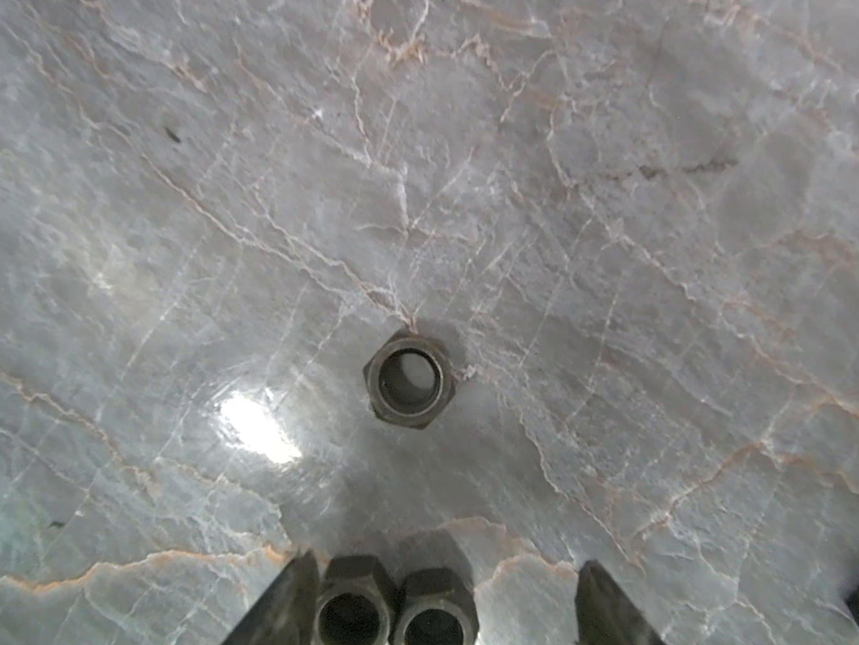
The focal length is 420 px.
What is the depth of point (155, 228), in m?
0.108
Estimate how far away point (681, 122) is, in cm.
11.6
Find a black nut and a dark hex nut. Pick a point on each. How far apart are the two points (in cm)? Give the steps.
Black nut: pixel (438, 617), depth ≈ 11.1 cm
Dark hex nut: pixel (358, 596), depth ≈ 10.8 cm
Offset in the image plane ≈ 2.2 cm
Depth offset = 11.1 - 10.8 = 0.3 cm
Distance = sqrt(offset in the image plane^2 + depth offset^2) = sqrt(2.2^2 + 0.3^2) = 2.2 cm
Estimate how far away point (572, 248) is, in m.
0.115
